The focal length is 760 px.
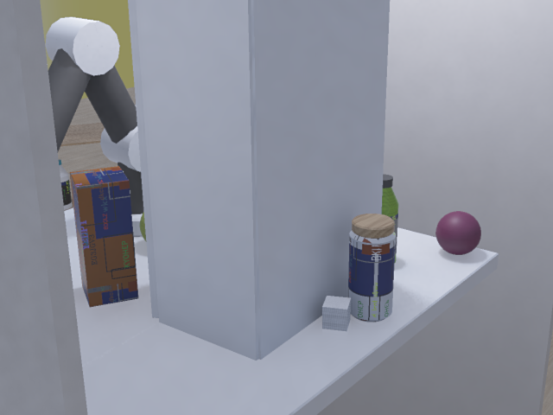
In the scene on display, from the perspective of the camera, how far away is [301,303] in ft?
3.338

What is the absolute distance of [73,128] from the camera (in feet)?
7.972

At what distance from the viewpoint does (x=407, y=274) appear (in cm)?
119.1

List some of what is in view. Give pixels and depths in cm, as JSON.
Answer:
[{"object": "block", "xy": [336, 313], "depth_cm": 102.2}, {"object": "ball", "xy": [458, 233], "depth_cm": 121.7}, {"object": "jar", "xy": [371, 266], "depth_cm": 101.5}, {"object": "box", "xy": [104, 235], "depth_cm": 106.7}]

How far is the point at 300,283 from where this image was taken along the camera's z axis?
1.003 m

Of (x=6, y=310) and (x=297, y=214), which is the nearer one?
(x=6, y=310)

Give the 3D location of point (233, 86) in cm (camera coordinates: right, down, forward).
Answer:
(-4.8, -13.5, 85.1)

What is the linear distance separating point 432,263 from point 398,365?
65.9cm

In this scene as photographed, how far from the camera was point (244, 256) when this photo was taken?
0.919 m

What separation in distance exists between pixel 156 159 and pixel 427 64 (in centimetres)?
78.3

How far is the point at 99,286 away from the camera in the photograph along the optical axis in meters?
1.090

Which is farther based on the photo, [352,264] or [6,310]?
[352,264]

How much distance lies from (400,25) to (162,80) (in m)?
0.791

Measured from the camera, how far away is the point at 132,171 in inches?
51.95

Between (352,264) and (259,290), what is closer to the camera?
(259,290)

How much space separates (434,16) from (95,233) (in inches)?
32.78

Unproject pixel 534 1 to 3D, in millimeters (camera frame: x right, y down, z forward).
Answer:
(461, -369, 1391)

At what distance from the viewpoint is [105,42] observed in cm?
119.6
